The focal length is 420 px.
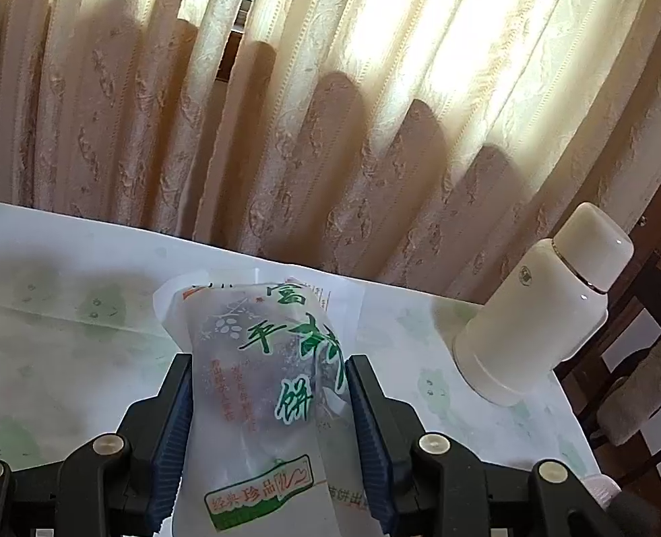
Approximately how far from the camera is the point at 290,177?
92.8 cm

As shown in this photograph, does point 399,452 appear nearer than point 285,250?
Yes

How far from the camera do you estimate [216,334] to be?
11.4cm

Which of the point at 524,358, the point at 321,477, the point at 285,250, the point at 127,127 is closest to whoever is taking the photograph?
the point at 321,477

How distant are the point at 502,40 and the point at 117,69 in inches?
31.53

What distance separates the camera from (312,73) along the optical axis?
2.176 feet

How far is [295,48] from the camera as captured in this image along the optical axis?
0.634 metres

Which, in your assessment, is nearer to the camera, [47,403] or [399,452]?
[399,452]

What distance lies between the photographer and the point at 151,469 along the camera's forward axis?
67mm

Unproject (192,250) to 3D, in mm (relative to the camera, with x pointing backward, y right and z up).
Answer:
(-393, -136, 17)

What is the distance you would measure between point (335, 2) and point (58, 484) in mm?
715

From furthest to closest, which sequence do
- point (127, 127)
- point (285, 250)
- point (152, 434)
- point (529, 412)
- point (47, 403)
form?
point (285, 250), point (127, 127), point (529, 412), point (47, 403), point (152, 434)

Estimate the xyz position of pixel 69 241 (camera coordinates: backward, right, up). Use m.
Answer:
(-0.338, -0.247, 0.025)

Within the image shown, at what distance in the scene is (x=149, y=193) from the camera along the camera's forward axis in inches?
32.49

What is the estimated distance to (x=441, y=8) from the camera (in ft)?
2.206

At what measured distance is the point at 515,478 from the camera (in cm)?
7.3

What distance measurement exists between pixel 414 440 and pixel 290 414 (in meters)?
0.036

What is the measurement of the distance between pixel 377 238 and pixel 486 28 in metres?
0.584

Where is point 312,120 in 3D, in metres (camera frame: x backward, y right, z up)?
(-0.853, -0.032, 0.319)

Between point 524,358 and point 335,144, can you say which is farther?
point 335,144

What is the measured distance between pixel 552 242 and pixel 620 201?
2.943 feet

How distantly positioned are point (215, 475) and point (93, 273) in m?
0.323

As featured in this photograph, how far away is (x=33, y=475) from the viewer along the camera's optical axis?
0.061 metres
